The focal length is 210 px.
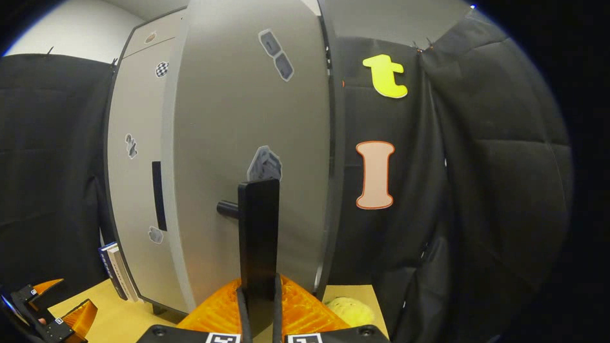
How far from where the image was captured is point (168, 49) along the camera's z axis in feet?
0.457

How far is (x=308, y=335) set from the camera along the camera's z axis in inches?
2.41

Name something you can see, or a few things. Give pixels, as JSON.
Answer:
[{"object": "stickers", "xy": [275, 55]}]

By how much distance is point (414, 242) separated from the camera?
635 mm

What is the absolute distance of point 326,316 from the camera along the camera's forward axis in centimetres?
8.2

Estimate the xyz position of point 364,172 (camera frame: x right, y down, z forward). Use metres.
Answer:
(0.185, 0.001, 0.622)

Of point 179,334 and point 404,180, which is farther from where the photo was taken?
point 404,180

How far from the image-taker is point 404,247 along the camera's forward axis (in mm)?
636

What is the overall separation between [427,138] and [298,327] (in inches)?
28.44

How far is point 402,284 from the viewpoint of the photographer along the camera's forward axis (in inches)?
25.51

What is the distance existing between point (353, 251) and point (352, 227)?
9.9 cm

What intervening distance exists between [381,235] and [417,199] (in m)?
0.185

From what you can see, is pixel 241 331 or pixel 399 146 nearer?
pixel 241 331

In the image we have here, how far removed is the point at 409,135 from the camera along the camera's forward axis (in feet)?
2.035

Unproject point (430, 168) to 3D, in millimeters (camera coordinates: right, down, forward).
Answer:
(435, -22, 616)

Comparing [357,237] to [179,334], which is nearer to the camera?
[179,334]

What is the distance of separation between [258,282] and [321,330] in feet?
0.195

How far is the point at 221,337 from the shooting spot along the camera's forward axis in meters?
0.054
